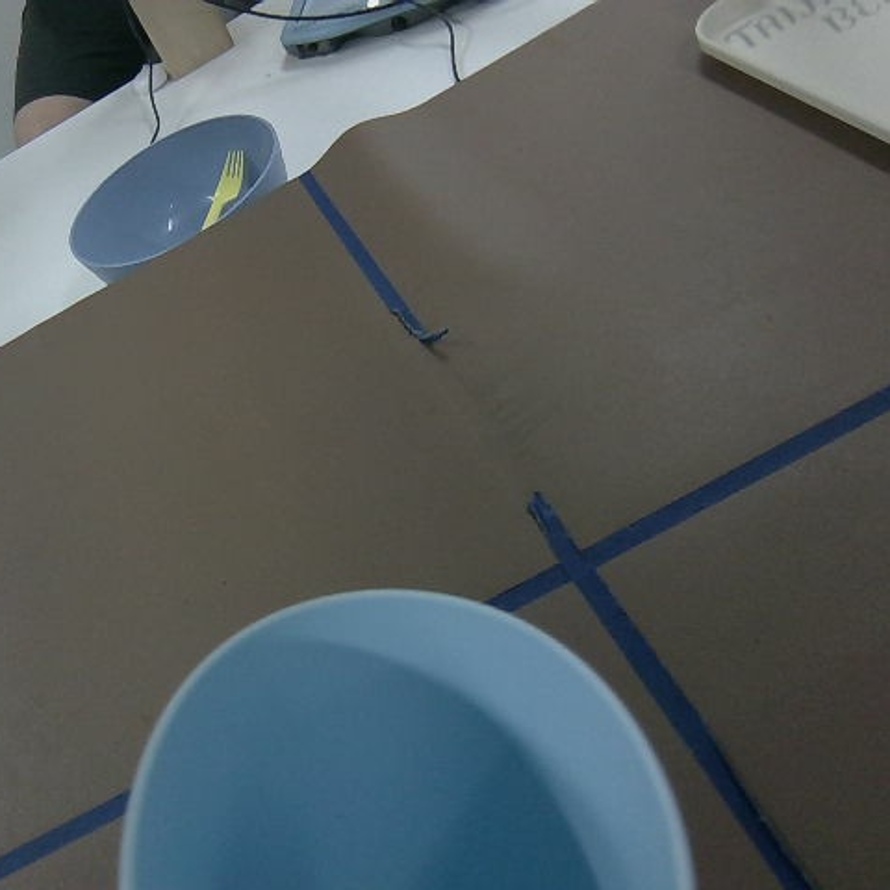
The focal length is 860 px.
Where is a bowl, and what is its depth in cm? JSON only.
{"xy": [151, 204], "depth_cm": 77.8}
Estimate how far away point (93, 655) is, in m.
0.418
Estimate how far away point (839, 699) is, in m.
0.278
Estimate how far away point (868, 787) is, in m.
0.260
